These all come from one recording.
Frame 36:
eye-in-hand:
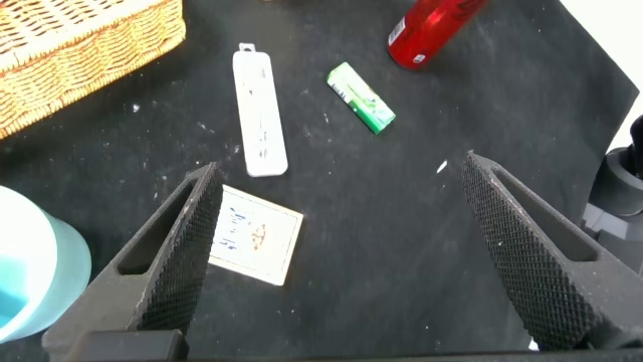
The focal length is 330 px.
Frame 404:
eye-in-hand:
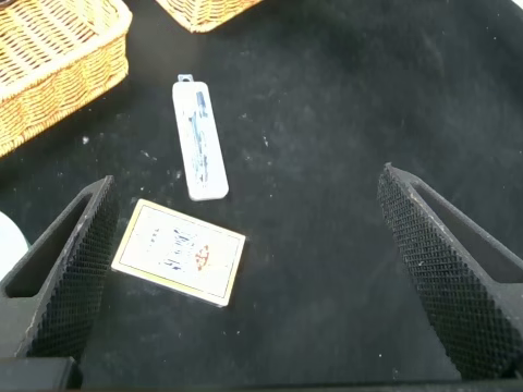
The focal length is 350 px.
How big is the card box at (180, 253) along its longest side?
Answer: roughly 9.7 centimeters
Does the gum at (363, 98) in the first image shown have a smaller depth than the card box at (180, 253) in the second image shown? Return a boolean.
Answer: false
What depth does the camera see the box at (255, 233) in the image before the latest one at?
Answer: roughly 26.2 centimeters
